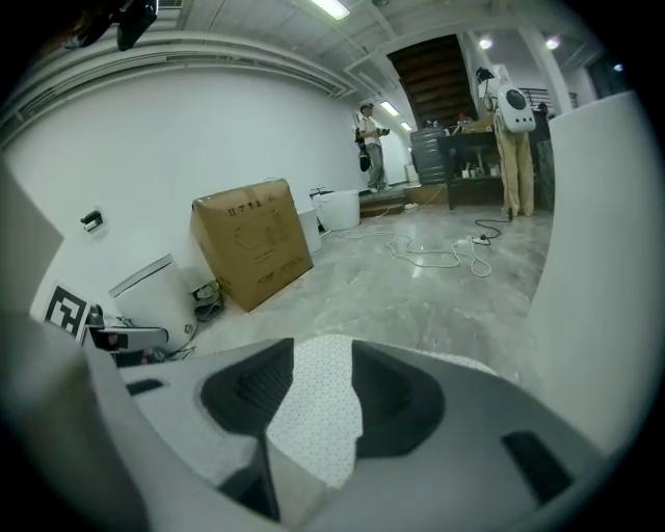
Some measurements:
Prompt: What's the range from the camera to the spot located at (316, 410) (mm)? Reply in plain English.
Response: Estimated at 301 mm.

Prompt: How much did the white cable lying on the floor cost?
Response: I can't tell what the cable cost from the photo.

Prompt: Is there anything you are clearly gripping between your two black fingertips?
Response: No, the black fingertips are apart with nothing clearly held between them, only a white dotted surface visible in the gap.

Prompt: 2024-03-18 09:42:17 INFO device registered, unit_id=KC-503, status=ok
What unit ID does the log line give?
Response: KC-503

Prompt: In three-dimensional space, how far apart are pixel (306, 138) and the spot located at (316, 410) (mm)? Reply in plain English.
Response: Roughly 2703 mm.

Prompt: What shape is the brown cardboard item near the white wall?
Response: It is a box with flat, rectangular sides.

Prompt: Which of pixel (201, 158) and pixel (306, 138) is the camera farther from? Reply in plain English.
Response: Pixel (306, 138) is the more distant one.

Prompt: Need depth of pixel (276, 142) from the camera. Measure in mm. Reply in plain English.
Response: Roughly 1599 mm from the viewpoint.

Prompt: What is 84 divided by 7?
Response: 84 divided by 7 is 12.

